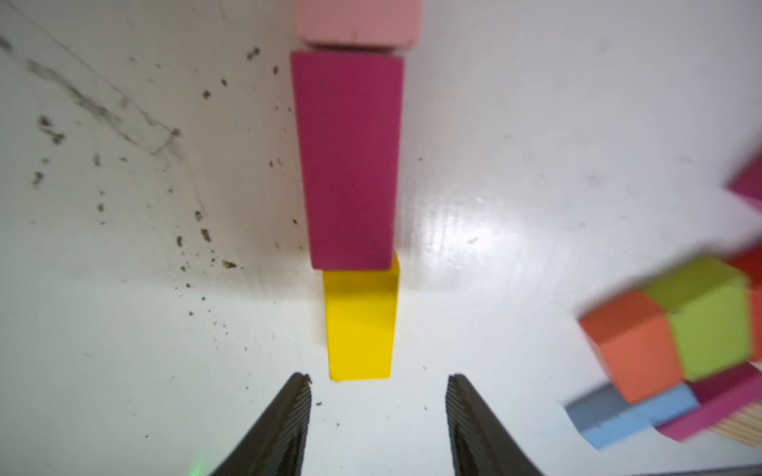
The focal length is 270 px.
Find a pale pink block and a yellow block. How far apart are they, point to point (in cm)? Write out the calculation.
Pale pink block: pixel (356, 20), depth ≈ 6.1 cm
Yellow block: pixel (359, 325), depth ≈ 10.6 cm
Offset in the image plane ≈ 8.0 cm
Depth offset = 10.6 - 6.1 = 4.5 cm
Straight-line distance = √(offset in the image plane² + depth offset²) = √(8.0² + 4.5²) = 9.2 cm
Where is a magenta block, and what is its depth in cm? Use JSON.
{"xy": [349, 161], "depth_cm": 7.7}
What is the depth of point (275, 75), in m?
0.078
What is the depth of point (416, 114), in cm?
8.5
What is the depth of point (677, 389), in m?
0.141
